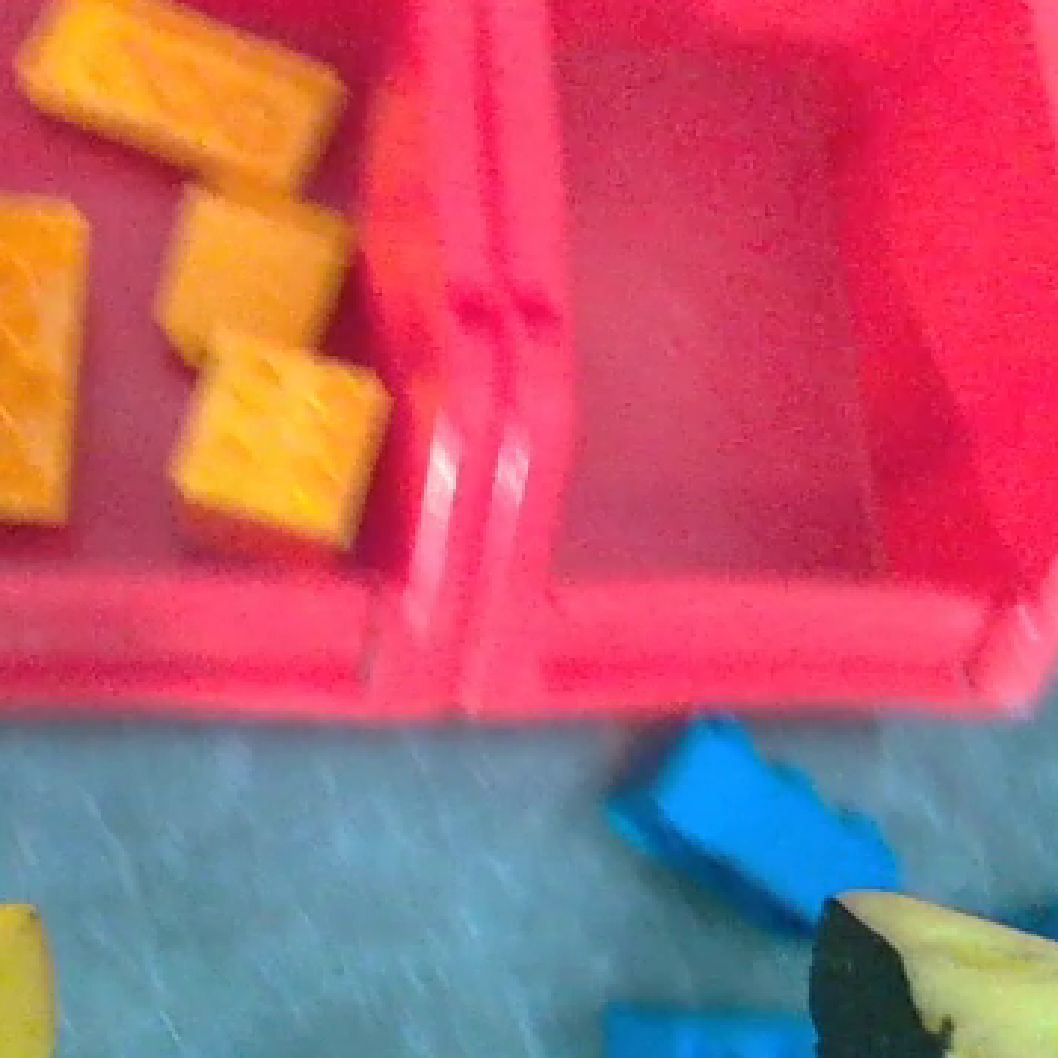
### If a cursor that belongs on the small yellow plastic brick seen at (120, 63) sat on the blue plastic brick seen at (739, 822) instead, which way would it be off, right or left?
Right

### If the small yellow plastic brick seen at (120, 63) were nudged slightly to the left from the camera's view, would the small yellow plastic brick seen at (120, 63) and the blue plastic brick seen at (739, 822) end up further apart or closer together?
Further apart

